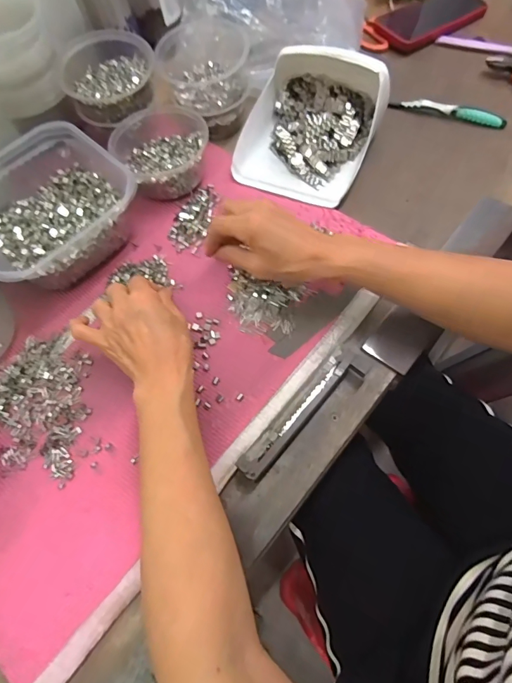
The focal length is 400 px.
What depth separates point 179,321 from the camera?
37.6 cm

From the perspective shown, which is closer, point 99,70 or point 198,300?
point 198,300

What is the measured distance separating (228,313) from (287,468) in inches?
6.59

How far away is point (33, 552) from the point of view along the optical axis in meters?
0.348

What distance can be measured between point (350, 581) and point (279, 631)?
57.9 centimetres

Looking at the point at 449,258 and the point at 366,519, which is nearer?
the point at 449,258

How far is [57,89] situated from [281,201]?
31.2cm

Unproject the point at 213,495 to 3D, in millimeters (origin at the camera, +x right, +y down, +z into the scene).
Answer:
(-32, 116, 304)

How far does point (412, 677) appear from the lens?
1.344 ft

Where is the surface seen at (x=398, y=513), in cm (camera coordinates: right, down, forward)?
(18.7, 22.6, 53.0)

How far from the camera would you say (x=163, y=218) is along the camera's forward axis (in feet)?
1.603

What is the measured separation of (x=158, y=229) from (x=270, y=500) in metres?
0.328

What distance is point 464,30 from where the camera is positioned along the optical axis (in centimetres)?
60.0

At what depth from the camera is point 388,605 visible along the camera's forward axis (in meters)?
0.462

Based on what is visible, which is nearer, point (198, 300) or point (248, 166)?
point (198, 300)

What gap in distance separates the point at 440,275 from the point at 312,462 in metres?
0.198

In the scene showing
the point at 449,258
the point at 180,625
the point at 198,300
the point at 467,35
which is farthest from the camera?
the point at 467,35

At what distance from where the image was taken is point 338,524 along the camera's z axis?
0.525 metres

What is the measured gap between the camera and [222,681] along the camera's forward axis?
0.730ft

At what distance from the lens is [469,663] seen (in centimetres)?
25.6

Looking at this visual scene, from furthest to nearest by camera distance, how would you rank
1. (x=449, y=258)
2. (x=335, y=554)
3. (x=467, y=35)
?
(x=467, y=35), (x=335, y=554), (x=449, y=258)

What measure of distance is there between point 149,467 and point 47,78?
1.585 feet

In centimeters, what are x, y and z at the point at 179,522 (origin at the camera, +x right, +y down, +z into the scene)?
(-5.3, 12.4, 27.7)
